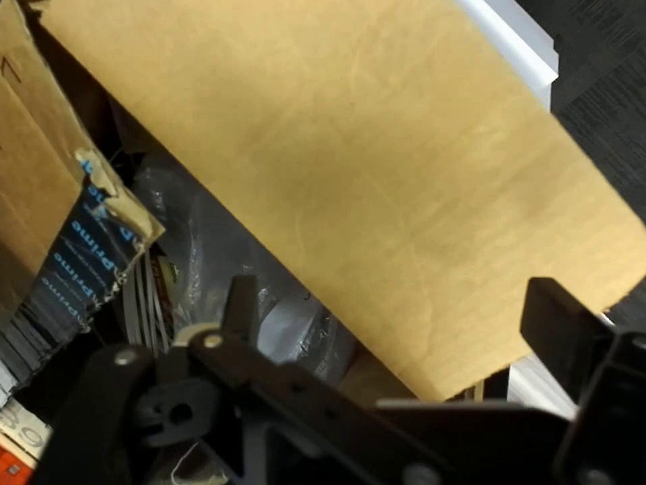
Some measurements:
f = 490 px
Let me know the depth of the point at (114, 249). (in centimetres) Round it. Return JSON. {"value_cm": 20}
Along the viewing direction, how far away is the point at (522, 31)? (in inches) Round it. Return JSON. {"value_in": 35}
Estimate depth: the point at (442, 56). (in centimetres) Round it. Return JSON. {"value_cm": 16}
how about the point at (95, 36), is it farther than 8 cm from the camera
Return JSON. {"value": true}
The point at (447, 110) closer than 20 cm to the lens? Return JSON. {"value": true}
